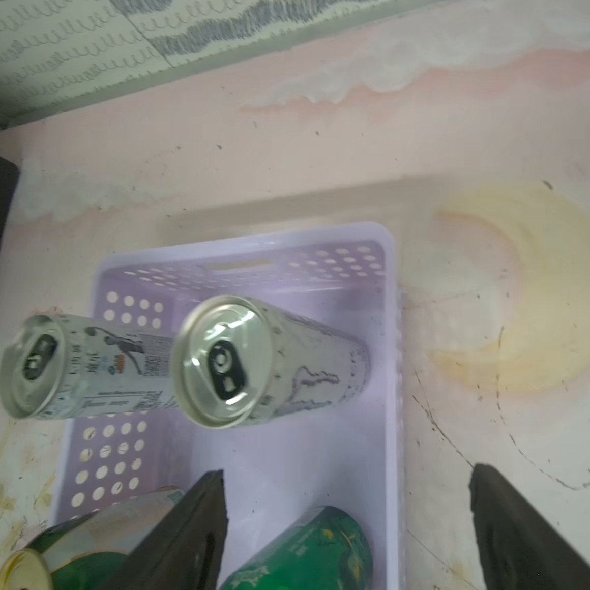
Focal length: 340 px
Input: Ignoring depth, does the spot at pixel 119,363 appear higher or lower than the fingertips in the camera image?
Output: Higher
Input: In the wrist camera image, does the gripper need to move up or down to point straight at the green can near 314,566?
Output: down
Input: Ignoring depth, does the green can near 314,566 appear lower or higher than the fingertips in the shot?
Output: Lower
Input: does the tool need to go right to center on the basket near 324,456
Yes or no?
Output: No
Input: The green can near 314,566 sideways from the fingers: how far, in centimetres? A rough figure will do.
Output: left: 2
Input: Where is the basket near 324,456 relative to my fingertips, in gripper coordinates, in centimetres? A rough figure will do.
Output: left: 2 / down: 14 / forward: 13
